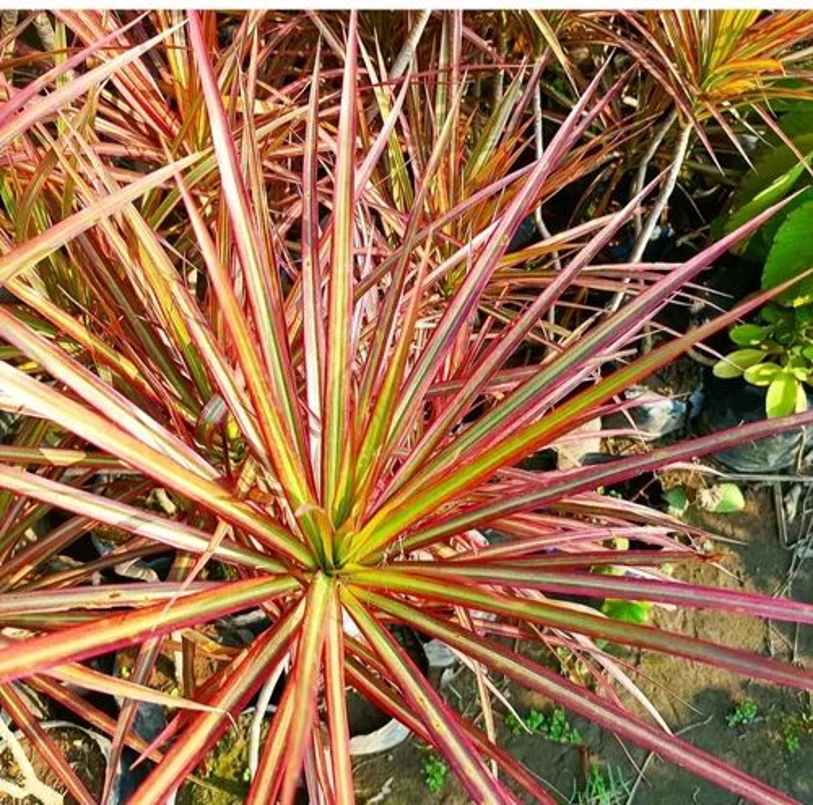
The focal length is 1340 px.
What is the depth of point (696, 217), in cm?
209.3
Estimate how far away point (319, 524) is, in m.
1.154
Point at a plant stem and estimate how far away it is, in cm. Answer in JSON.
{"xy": [657, 207], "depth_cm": 163.6}
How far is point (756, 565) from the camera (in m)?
1.938
